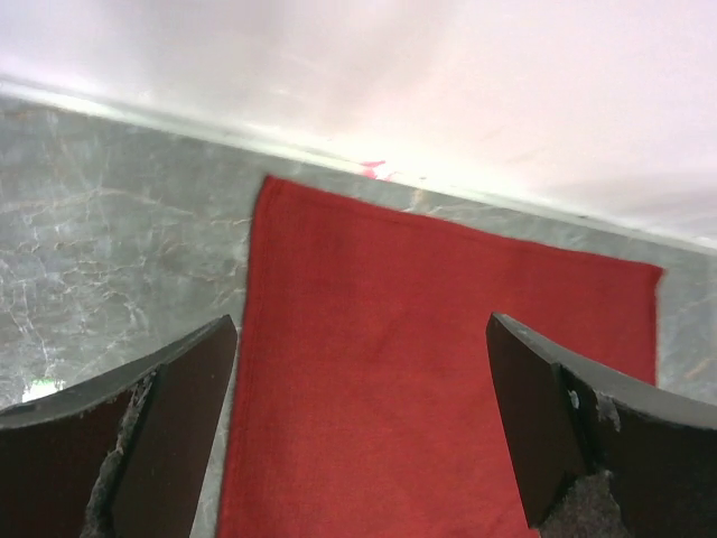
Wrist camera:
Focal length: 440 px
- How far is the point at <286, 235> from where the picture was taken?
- 29.5 cm
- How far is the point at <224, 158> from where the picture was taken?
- 27.8 cm
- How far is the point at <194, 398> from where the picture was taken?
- 11.3 cm
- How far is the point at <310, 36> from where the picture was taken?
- 18.7 cm
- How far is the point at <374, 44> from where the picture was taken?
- 19.1 cm
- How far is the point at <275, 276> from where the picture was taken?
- 28.9 cm
